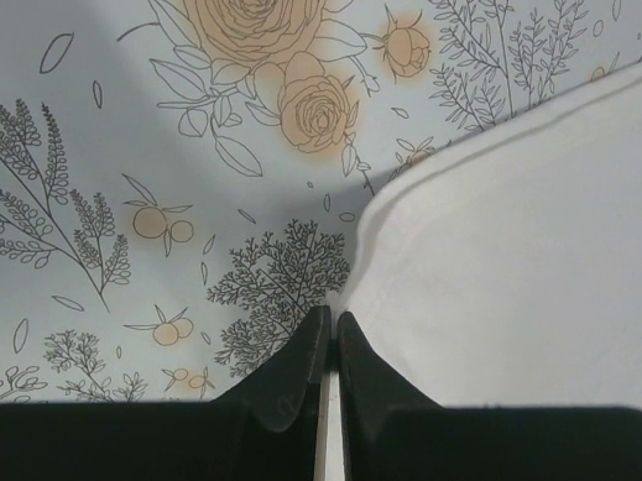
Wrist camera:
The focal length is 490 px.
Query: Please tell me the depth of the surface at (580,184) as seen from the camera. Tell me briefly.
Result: Approximately 24.7 centimetres.
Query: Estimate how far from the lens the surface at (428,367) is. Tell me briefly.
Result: 25.8 centimetres, roughly.
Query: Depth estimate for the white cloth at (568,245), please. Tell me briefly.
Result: 26.7 centimetres.
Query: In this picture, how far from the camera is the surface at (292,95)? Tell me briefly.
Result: Looks like 16.3 centimetres.
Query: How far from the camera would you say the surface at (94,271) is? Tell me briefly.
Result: Looks like 16.2 centimetres.
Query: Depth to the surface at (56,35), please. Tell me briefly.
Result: Roughly 12.9 centimetres from the viewpoint.
